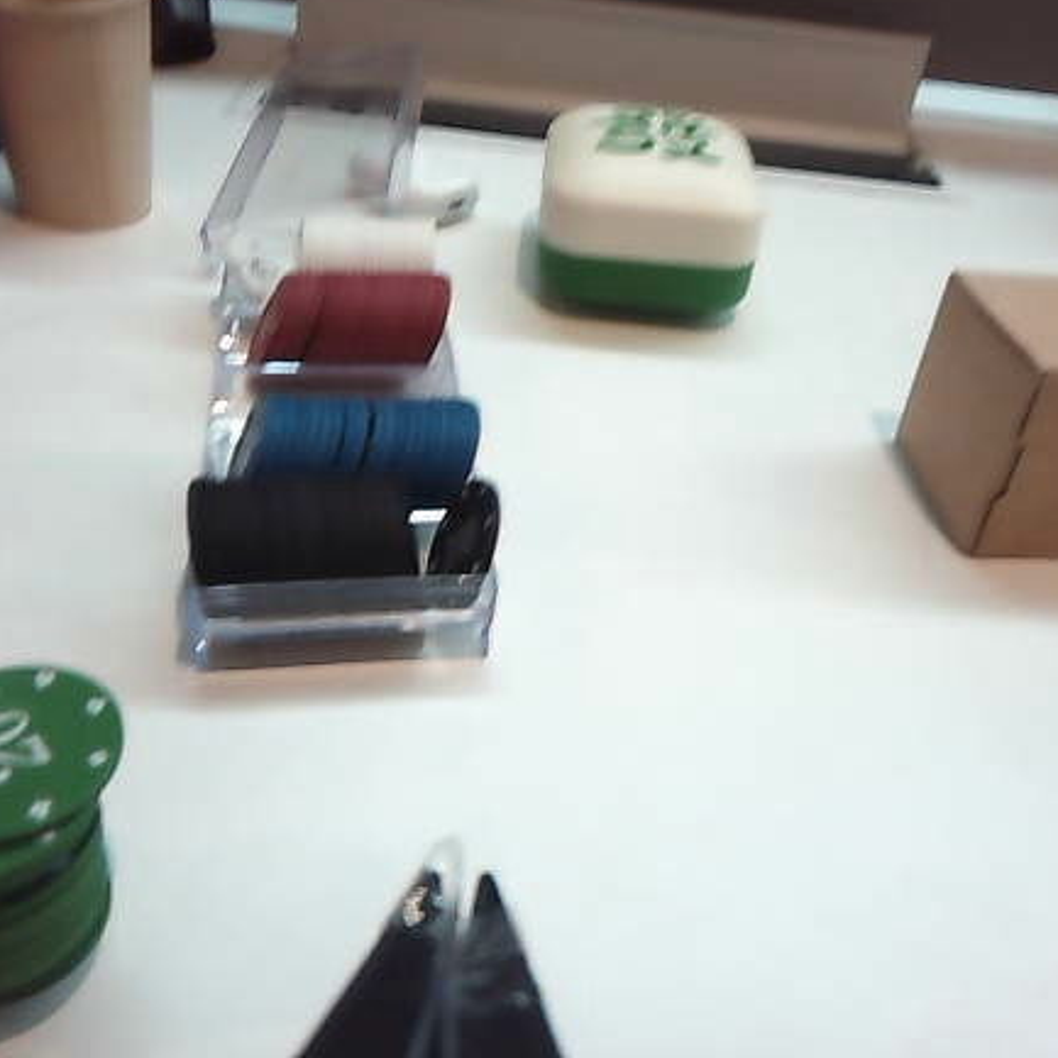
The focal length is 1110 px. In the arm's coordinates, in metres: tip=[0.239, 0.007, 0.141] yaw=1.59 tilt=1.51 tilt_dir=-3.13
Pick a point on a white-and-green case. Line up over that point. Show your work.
White-and-green case: at (651, 211)
Going straight down, the gripper lands: below the image
Error right in the image ≈ 0.045 m
Error up in the image ≈ 0.341 m
Image right, in the arm's axes = (cos(yaw), sin(yaw)) = (cos(1.59), sin(1.59)) = (-0.019, 1.000)
Image up, in the arm's axes = (-sin(yaw), cos(yaw)) = (-1.000, -0.019)
Move = error right × image right + error up × image up = 0.045 × (-0.019, 1.000) + 0.341 × (-1.000, -0.019) = (-0.342, 0.039) m
Goal = tip + move = (0.239, 0.007) + (-0.342, 0.039) = (-0.103, 0.046) m
Distance to move = √((-0.342)² + 0.039²) = 0.344 m
Lined up already (within 0.02 m)? 0.344 ≥ 0.02, so no
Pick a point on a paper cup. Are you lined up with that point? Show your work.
Paper cup: at (54, 84)
Going straight down, the gripper lands: below the image
Error right in the image ≈ -0.180 m
Error up in the image ≈ 0.370 m
Image right, in the arm's axes = (cos(yaw), sin(yaw)) = (cos(1.59), sin(1.59)) = (-0.019, 1.000)
Image up, in the arm's axes = (-sin(yaw), cos(yaw)) = (-1.000, -0.019)
Move = error right × image right + error up × image up = -0.180 × (-0.019, 1.000) + 0.370 × (-1.000, -0.019) = (-0.367, -0.187) m
Goal = tip + move = (0.239, 0.007) + (-0.367, -0.187) = (-0.128, -0.180) m
Distance to move = √((-0.367)² + (-0.187)²) = 0.412 m
Lined up (within 0.02 m)? 0.412 ≥ 0.02, so no
